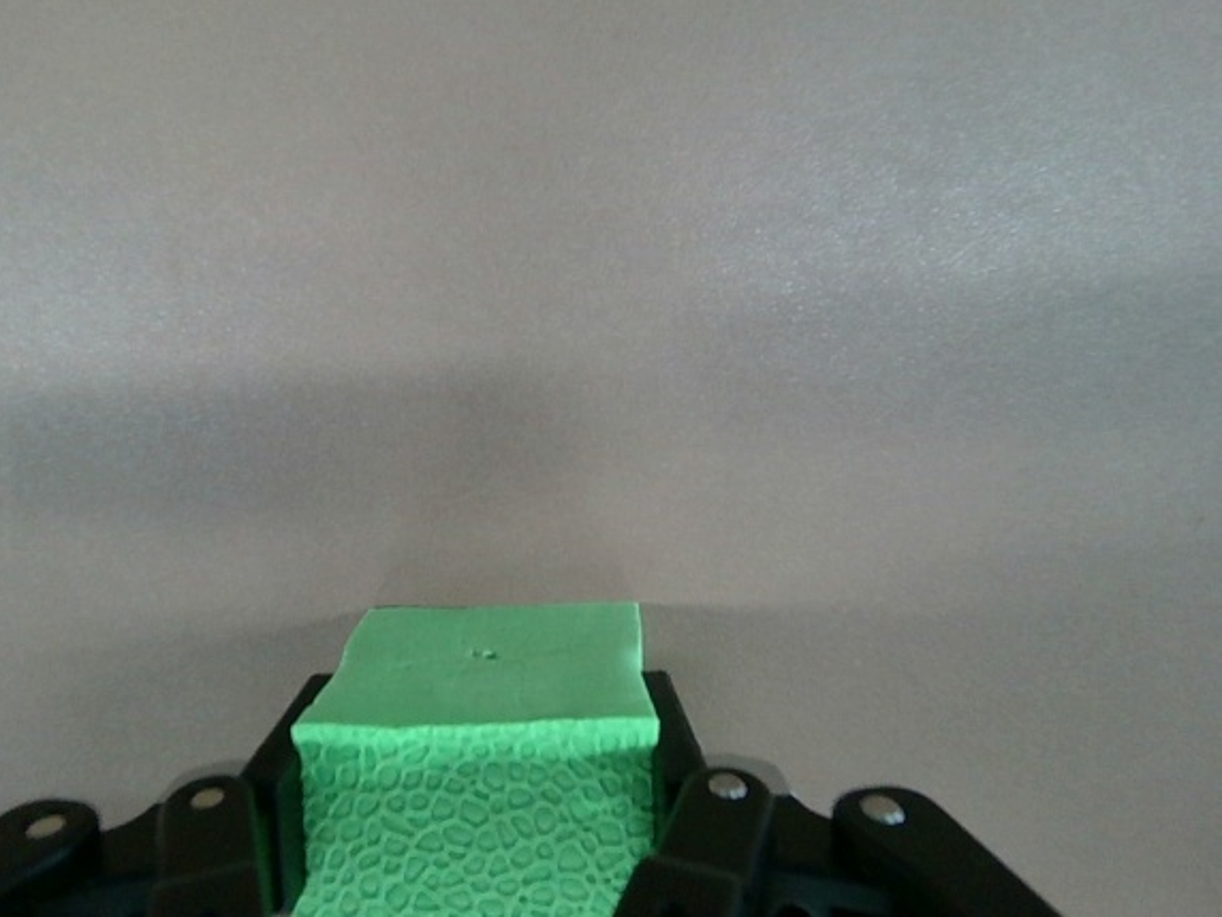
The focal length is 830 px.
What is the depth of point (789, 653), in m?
0.182
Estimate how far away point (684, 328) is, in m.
0.178
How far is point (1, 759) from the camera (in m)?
0.193
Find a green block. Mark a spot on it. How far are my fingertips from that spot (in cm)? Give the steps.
Where the fingertips would meet: at (488, 708), depth ~ 16.4 cm
Green block: at (475, 744), depth ~ 12.3 cm
Forward = object depth - fingertip depth = 12.3 - 16.4 = -4.1 cm
Right of the fingertips ~ 0.1 cm
Down from the fingertips ~ -0.9 cm
Total distance = sqrt(forward**2 + right**2 + down**2) = sqrt((-4.1)**2 + 0.1**2 + (-0.9)**2) = 4.2 cm
